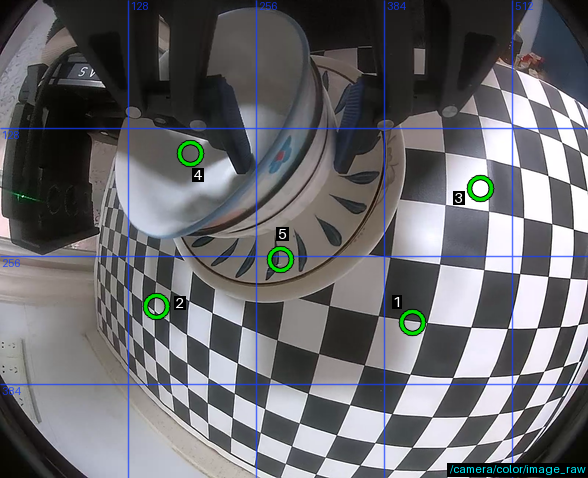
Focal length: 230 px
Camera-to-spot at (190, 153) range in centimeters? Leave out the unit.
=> 15
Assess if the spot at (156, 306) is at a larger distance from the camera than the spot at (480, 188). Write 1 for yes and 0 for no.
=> 1
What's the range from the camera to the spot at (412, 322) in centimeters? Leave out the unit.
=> 12
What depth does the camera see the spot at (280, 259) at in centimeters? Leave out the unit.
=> 13
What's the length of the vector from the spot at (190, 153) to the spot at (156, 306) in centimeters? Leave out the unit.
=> 20
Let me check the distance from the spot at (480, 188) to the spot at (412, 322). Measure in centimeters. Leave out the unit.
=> 10
